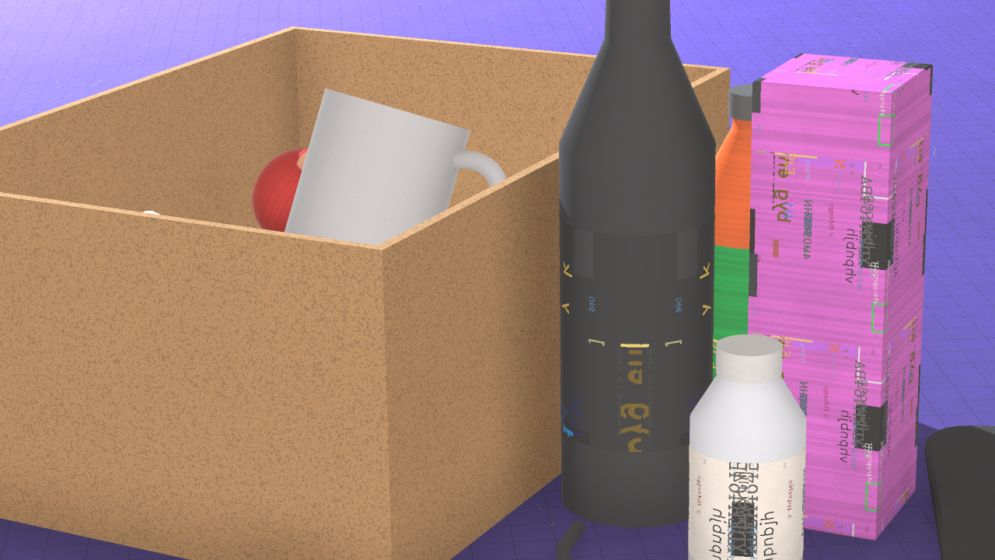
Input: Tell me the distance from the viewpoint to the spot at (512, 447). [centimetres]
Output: 118.4
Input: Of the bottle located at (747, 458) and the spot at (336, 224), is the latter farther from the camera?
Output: yes
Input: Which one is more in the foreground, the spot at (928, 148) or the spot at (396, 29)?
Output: spot at (928, 148)
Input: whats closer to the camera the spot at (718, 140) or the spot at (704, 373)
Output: spot at (704, 373)
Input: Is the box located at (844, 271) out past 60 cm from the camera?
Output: yes
